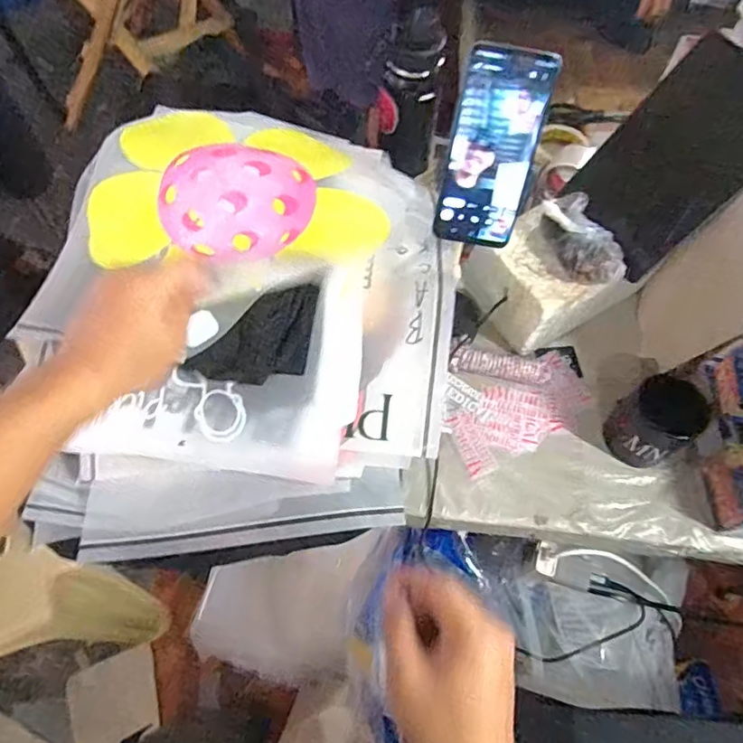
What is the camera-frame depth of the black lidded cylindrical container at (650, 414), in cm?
67.1
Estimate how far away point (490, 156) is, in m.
0.501
